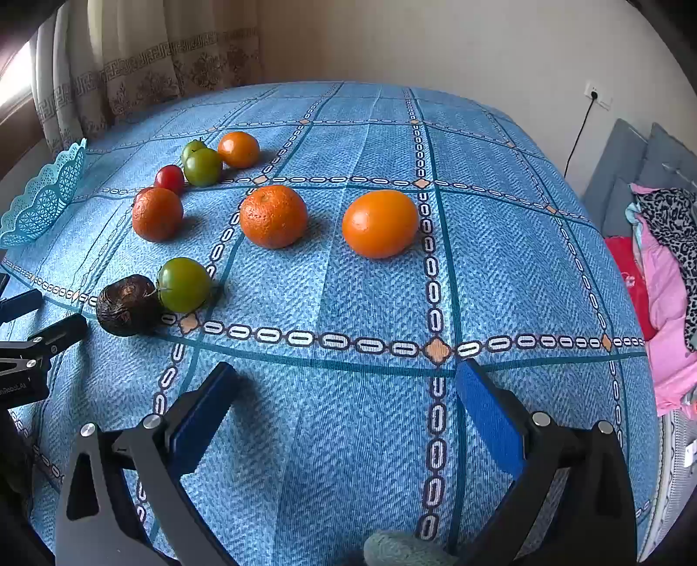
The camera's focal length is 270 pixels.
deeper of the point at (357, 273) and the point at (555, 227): The point at (555, 227).
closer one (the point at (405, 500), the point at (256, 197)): The point at (405, 500).
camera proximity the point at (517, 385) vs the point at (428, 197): The point at (517, 385).
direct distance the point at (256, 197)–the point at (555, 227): 221 millimeters.
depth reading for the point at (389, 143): 227 millimeters.
